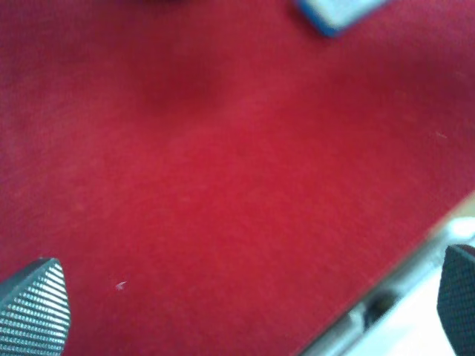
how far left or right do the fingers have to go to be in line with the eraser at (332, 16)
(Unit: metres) Right 0.085 metres
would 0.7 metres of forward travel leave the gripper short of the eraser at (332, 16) No
